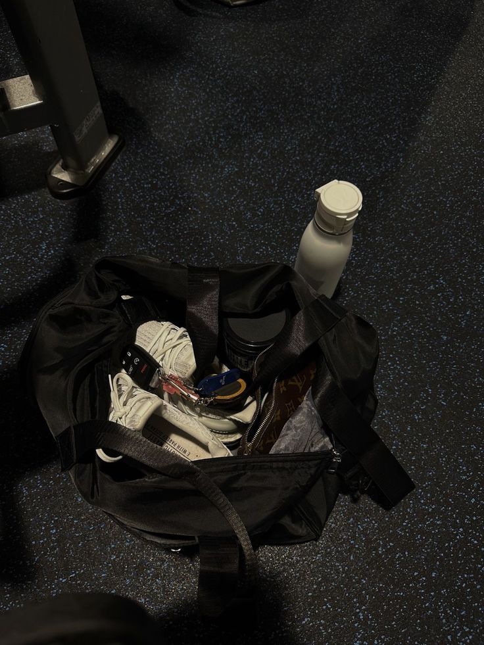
Looking at the spot at x=281, y=552 and the metal base plate near x=81, y=180, the camera sits closer to the spot at x=281, y=552.
Taking depth into account, the open duffel bag near x=234, y=459 and the white bottle cap near x=337, y=206 are 0.319m apart.
Looking through the camera, the white water bottle near x=329, y=236 is about 0.937m away.
The metal base plate near x=81, y=180 and the spot at x=122, y=173 are 0.070m apart.
In terms of distance to the camera, between the open duffel bag near x=234, y=459 and the spot at x=396, y=277 the larger belongs to the spot at x=396, y=277.
By my estimate, the white sneaker near x=159, y=423 is 0.932m from the camera.
